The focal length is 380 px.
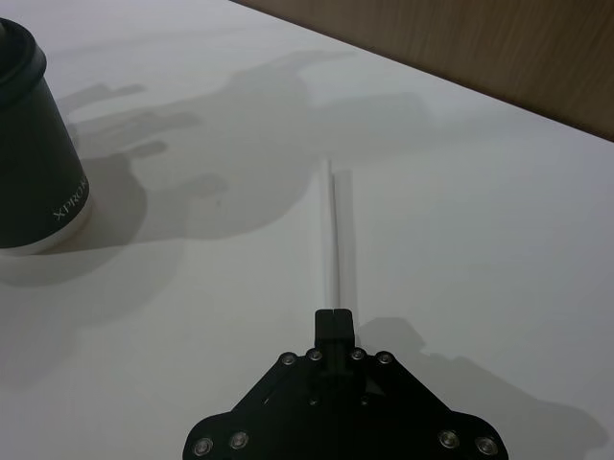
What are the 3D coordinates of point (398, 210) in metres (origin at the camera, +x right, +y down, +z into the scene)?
(0.057, -0.012, 0.238)

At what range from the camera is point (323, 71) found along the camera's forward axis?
0.34 meters

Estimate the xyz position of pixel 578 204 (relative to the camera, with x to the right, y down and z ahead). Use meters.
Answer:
(0.177, -0.017, 0.245)

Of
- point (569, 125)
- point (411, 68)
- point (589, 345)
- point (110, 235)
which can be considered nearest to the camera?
point (589, 345)

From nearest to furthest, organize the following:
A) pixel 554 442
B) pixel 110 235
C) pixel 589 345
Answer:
pixel 554 442 → pixel 589 345 → pixel 110 235

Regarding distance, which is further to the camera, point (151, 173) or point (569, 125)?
point (569, 125)

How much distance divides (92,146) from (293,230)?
0.16 meters

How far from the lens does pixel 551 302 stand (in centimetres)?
20.2

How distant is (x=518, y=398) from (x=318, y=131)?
208 millimetres

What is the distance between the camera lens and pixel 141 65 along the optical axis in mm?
336

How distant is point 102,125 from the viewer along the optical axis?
282 millimetres

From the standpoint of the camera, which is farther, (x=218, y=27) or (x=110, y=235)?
(x=218, y=27)

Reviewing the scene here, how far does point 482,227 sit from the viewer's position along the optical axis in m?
0.23

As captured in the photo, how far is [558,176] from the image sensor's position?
25.9 cm

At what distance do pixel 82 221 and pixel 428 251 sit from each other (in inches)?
7.93

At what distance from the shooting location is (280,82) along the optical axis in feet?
1.06

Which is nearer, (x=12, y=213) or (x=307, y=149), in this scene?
(x=12, y=213)

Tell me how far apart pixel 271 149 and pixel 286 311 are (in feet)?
0.41

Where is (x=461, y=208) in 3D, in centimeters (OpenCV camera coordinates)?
(9.8, -1.4, 24.0)

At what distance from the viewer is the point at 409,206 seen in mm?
240

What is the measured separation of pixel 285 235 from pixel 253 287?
1.52 inches

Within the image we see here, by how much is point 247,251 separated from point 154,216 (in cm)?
6.4

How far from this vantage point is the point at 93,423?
156 millimetres
